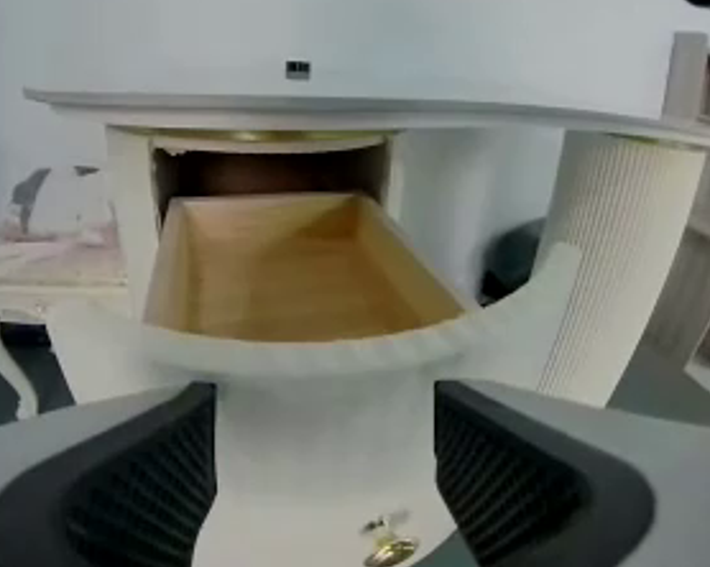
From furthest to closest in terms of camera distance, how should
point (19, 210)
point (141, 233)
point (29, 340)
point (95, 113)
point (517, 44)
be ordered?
point (29, 340) → point (517, 44) → point (19, 210) → point (141, 233) → point (95, 113)

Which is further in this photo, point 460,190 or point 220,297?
point 460,190

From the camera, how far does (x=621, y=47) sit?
89.9cm

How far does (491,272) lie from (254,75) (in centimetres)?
83.6

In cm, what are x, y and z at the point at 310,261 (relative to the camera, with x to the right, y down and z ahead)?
(-5.2, -2.4, 44.6)

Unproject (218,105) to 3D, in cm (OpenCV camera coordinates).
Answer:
(-8.7, -11.1, 21.7)

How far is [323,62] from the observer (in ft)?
2.446

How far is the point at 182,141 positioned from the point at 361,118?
0.159 m

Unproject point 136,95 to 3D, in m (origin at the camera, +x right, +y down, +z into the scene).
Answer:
(-0.142, -0.117, 0.207)

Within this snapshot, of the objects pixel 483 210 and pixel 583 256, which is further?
pixel 483 210

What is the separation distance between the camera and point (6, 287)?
0.579m

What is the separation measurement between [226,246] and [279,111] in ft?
0.774

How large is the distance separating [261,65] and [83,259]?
53.7 cm

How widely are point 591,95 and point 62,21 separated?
4.550 ft

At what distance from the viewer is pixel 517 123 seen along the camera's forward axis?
362 mm

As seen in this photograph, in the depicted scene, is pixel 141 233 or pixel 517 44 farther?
pixel 517 44

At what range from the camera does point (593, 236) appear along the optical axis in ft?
2.246

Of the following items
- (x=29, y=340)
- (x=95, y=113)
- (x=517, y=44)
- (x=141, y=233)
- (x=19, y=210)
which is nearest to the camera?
(x=95, y=113)

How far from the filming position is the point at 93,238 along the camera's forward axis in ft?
2.094

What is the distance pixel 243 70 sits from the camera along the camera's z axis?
0.713 metres

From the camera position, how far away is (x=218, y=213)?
0.408 meters

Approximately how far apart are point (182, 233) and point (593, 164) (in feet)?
2.255

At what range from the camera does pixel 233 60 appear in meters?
0.697
